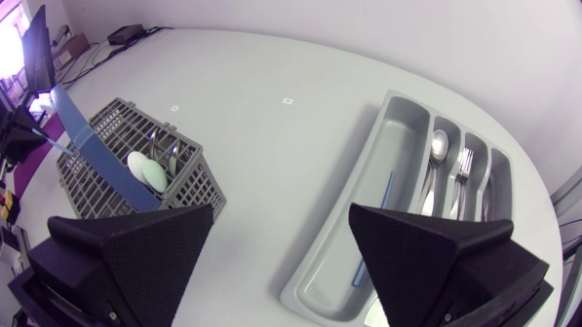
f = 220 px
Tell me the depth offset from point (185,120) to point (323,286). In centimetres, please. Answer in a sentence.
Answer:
I'd say -15.6 cm.
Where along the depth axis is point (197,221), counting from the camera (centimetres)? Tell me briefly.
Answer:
Around 8.3 cm.
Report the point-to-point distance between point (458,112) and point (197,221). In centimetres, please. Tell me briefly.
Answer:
55.0 cm or so.
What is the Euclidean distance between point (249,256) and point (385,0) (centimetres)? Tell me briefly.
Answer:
57.8 cm
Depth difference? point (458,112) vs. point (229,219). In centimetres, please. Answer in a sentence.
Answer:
The gap is 12.0 cm.
